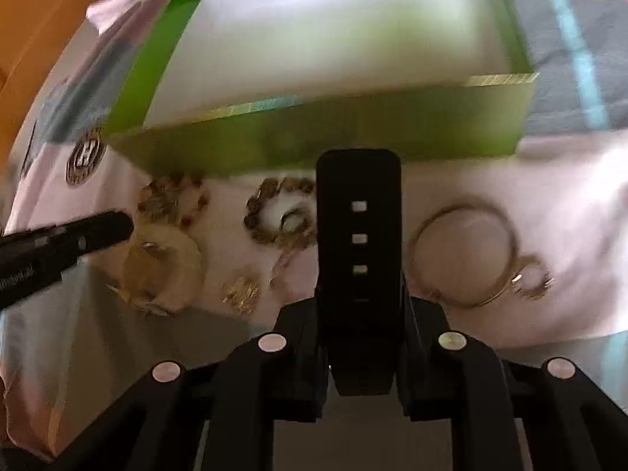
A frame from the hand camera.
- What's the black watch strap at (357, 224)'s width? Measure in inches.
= 0.8
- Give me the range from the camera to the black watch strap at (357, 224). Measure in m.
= 0.086
